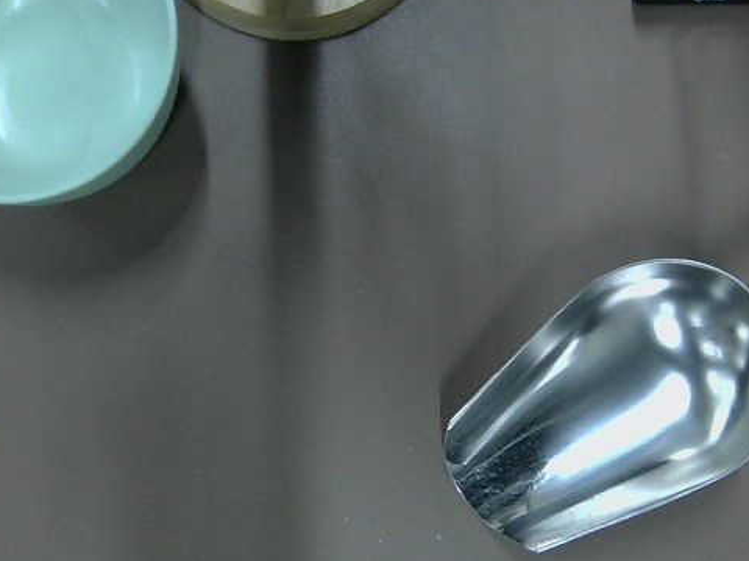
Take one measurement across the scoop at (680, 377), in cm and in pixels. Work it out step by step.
Real span ≈ 9.8 cm
Opposite edges: (627, 265), (727, 474)
Span in pixels = √((727 - 627)² + (474 - 265)²) = 232 px
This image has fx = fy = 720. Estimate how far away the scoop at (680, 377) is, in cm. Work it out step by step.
Distance from the camera = focal length · real span / span in pixels = 720 · 9.8 / 232 = 30.4 cm
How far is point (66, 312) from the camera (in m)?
0.34
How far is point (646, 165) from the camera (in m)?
0.34
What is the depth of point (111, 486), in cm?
33.7
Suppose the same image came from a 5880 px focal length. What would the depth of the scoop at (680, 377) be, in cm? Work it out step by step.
Distance from the camera = focal length · real span / span in pixels = 5880 · 9.8 / 232 = 248.4 cm
